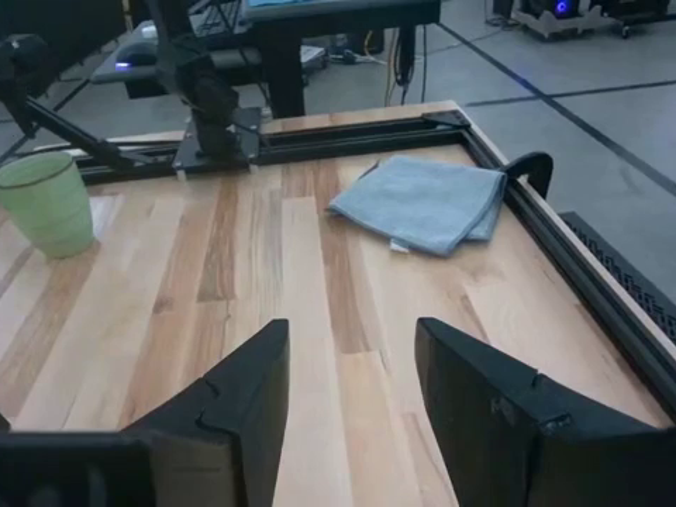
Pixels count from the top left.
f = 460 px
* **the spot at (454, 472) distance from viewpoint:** 8.7 cm
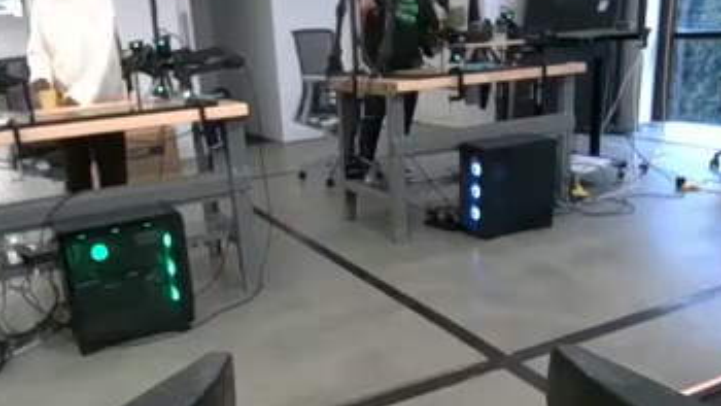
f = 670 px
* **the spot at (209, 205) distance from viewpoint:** 312.8 cm
